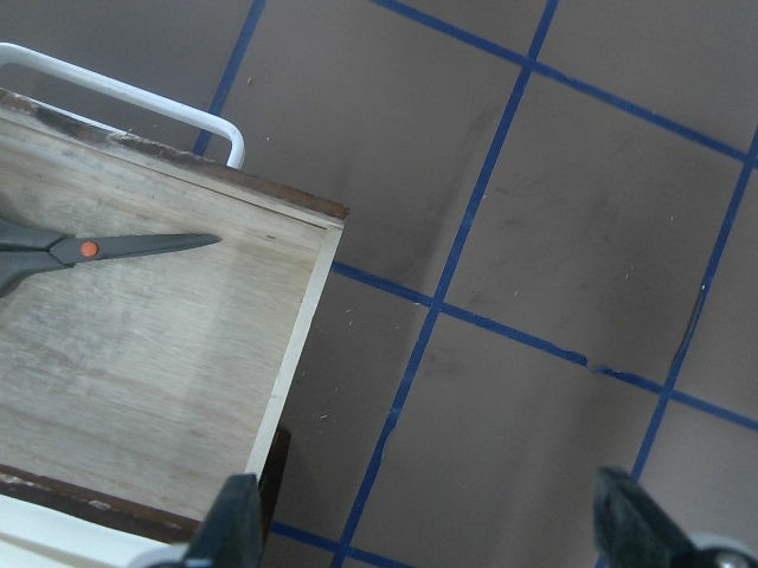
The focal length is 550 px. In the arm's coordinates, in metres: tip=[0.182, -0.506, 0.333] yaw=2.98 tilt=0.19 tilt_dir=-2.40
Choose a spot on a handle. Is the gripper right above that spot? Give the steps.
Handle: pixel (12, 53)
Going straight down, the gripper lands at: (355, 366)
Offset right in the picture ≈ -0.214 m
Offset up in the picture ≈ 0.211 m
Picture right, in the arm's axes = (cos(yaw), sin(yaw)) = (cos(2.98), sin(2.98)) = (-0.987, 0.161)
Picture up, in the arm's axes = (-sin(yaw), cos(yaw)) = (-0.161, -0.987)
Move = offset right × picture right + offset up × picture up = -0.214 × (-0.987, 0.161) + 0.211 × (-0.161, -0.987) = (0.177, -0.243) m
Target = tip + move = (0.182, -0.506) + (0.177, -0.243) = (0.359, -0.749) m
Length of the move = √(0.177² + (-0.243)²) = 0.301 m
Lined up (within 0.02 m)? 0.301 ≥ 0.02, so no
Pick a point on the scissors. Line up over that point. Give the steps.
Scissors: pixel (30, 251)
Going straight down, the gripper lands at: (355, 366)
Offset right in the picture ≈ -0.212 m
Offset up in the picture ≈ 0.093 m
Picture right, in the arm's axes = (cos(yaw), sin(yaw)) = (cos(2.98), sin(2.98)) = (-0.987, 0.161)
Picture up, in the arm's axes = (-sin(yaw), cos(yaw)) = (-0.161, -0.987)
Move = offset right × picture right + offset up × picture up = -0.212 × (-0.987, 0.161) + 0.093 × (-0.161, -0.987) = (0.194, -0.126) m
Target = tip + move = (0.182, -0.506) + (0.194, -0.126) = (0.376, -0.632) m
Length of the move = √(0.194² + (-0.126)²) = 0.231 m
Lined up before the move (within 0.02 m)? 0.231 ≥ 0.02, so no
